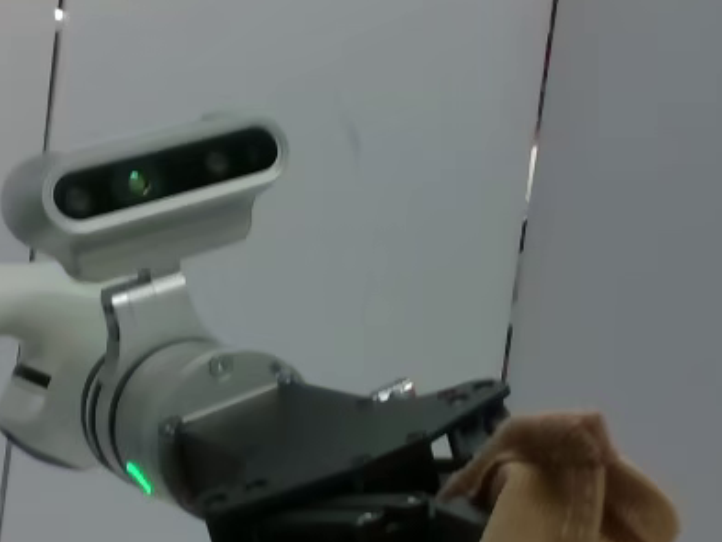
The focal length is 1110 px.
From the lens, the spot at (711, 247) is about 77 centimeters away.
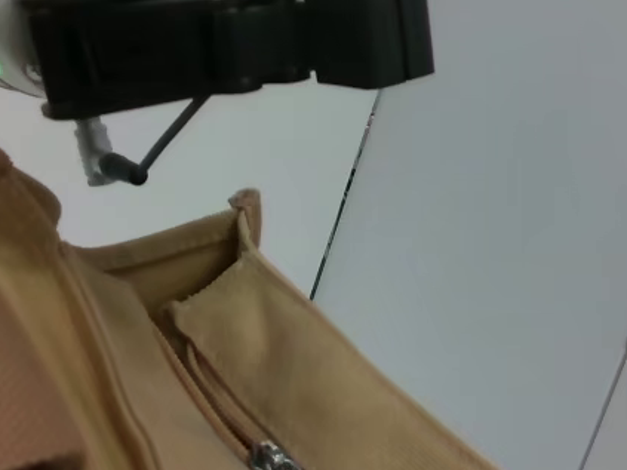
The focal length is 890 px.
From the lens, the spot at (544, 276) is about 68 centimeters away.
